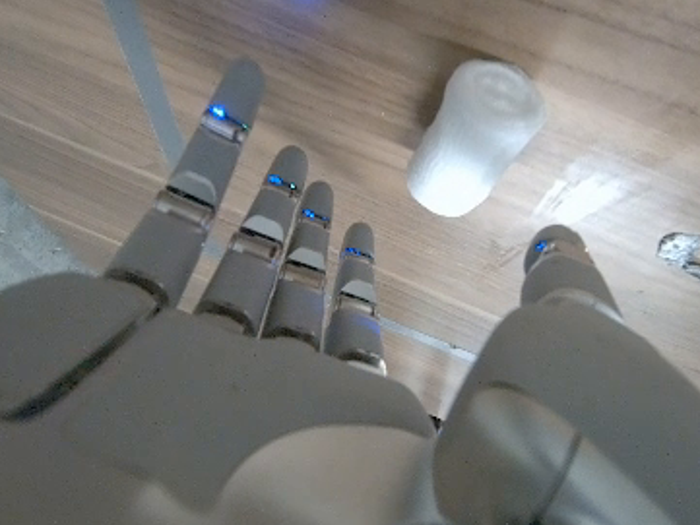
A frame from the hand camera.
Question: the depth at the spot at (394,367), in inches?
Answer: 18.6 in.

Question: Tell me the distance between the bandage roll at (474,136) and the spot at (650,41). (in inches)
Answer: 2.3 in.

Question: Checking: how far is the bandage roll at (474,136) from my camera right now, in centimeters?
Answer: 13.5 cm.

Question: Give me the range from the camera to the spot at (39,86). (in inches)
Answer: 10.5 in.

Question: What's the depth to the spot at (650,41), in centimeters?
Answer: 12.2 cm.

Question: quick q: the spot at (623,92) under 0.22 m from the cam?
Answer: Yes.

